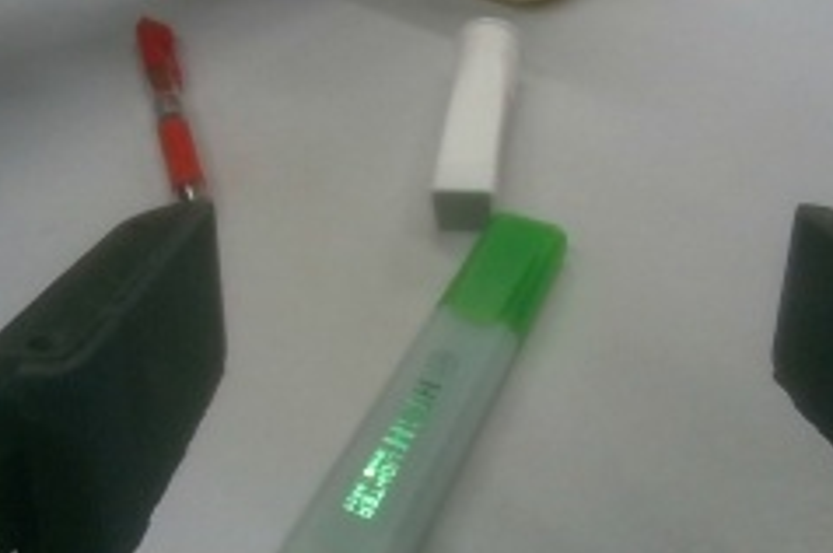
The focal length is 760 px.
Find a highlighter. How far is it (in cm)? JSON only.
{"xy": [432, 411], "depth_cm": 17.5}
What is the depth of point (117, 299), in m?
0.072
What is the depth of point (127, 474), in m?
0.071
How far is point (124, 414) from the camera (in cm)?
7.0
